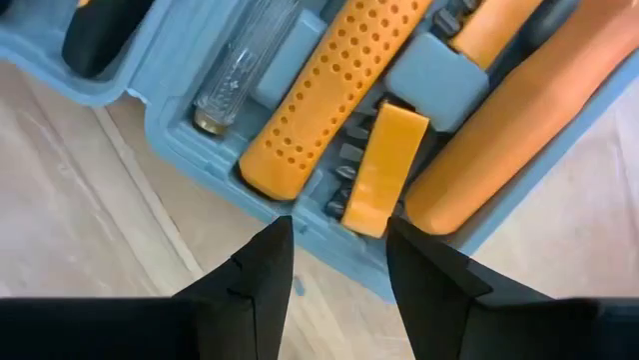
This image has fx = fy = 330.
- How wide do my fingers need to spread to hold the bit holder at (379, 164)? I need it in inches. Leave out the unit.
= 0.7
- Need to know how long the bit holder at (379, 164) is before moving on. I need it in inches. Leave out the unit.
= 1.8
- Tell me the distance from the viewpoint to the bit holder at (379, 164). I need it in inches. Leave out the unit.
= 4.5
